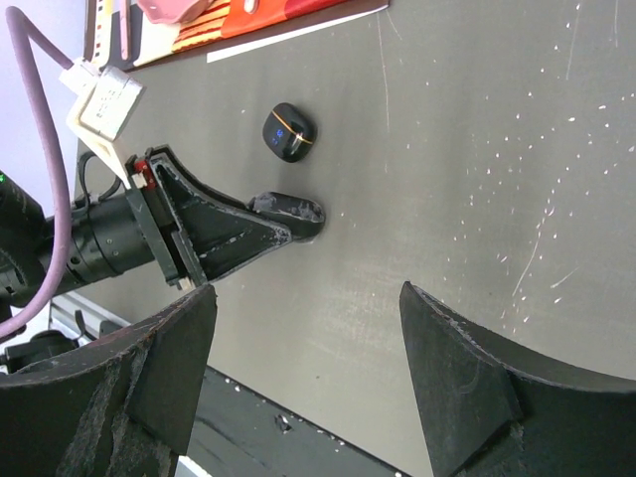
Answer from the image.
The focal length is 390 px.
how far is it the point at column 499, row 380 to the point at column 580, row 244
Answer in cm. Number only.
20.7

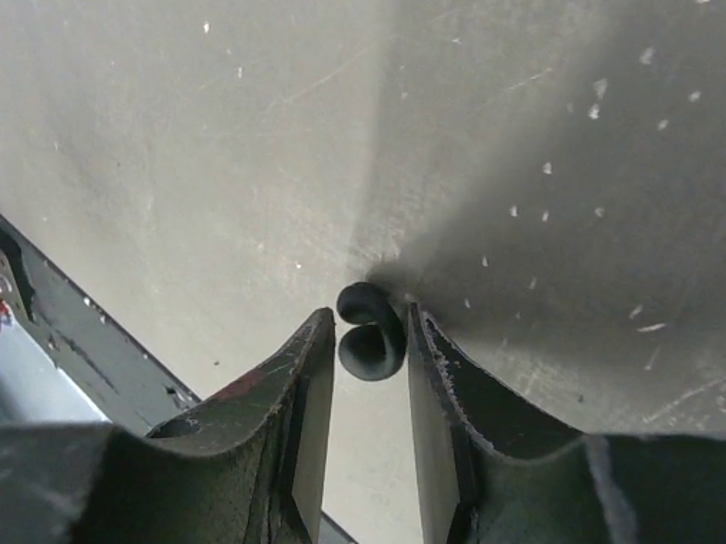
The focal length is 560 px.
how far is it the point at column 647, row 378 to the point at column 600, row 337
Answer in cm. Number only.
1.2

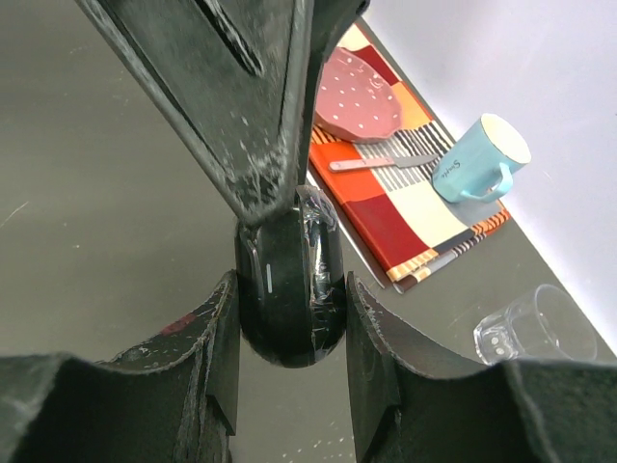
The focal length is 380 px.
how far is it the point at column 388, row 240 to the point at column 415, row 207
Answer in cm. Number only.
9.3

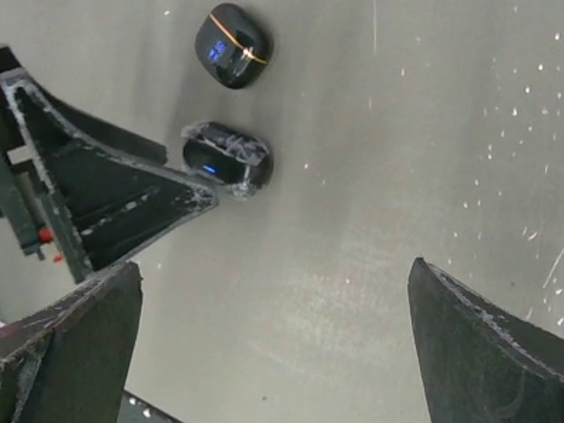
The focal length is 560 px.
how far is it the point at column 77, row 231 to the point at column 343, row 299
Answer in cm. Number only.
14.9

